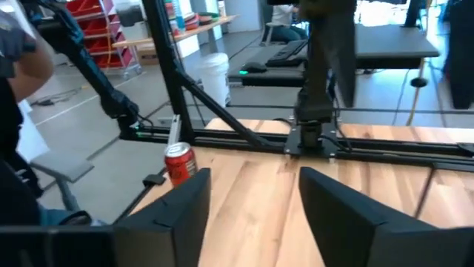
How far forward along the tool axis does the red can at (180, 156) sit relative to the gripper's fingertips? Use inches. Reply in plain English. 13.5 in ahead.
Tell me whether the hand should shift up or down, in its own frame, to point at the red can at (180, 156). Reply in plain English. You'd move down.
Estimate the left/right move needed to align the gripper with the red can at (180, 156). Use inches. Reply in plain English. My estimate is 4.8 in to the left.
